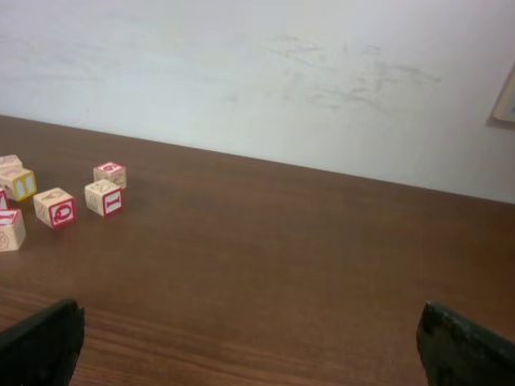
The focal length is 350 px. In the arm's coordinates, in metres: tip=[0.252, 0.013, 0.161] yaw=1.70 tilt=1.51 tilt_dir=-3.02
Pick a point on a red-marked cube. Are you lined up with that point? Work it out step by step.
Red-marked cube: pixel (54, 207)
Spot straight below the gripper: below the picture
Error right in the picture ≈ -0.195 m
Error up in the picture ≈ 0.253 m
Picture right, in the arm's axes = (cos(yaw), sin(yaw)) = (cos(1.70), sin(1.70)) = (-0.129, 0.992)
Picture up, in the arm's axes = (-sin(yaw), cos(yaw)) = (-0.992, -0.129)
Move = error right × picture right + error up × picture up = -0.195 × (-0.129, 0.992) + 0.253 × (-0.992, -0.129) = (-0.226, -0.226) m
New position = tip + move = (0.252, 0.013) + (-0.226, -0.226) = (0.026, -0.213) m
Distance to move = √((-0.226)² + (-0.226)²) = 0.320 m
Lined up (within 0.02 m)? 0.320 ≥ 0.02, so no
